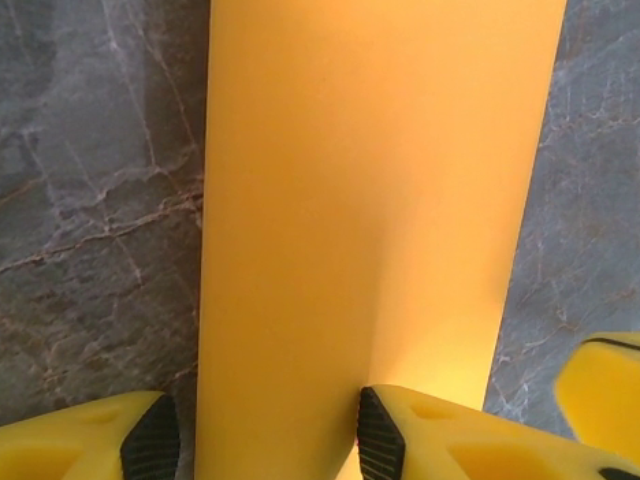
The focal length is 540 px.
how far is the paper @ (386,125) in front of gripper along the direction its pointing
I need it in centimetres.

Estimated 1.3 cm.

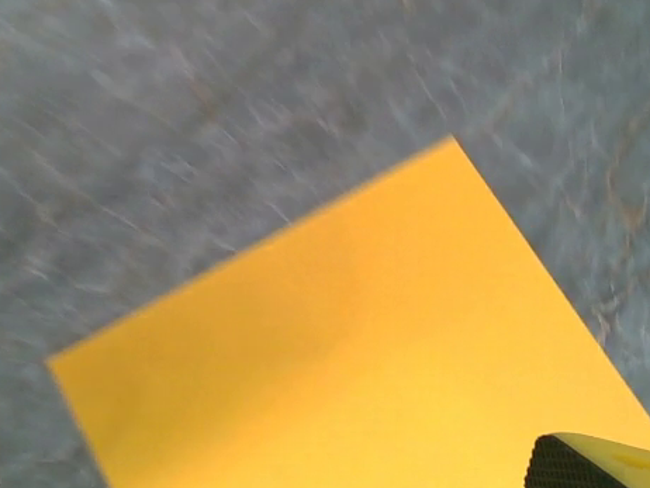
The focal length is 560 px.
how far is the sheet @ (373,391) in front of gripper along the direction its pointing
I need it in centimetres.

Estimated 9.8 cm.

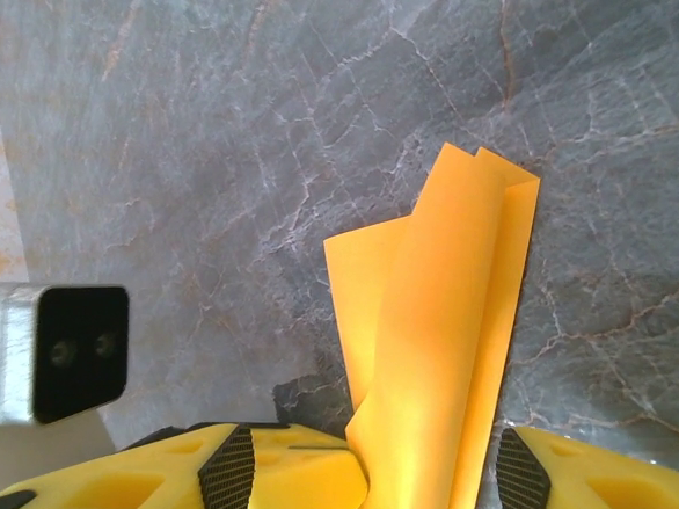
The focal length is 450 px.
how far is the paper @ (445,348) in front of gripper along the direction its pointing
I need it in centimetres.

Estimated 2.4 cm.

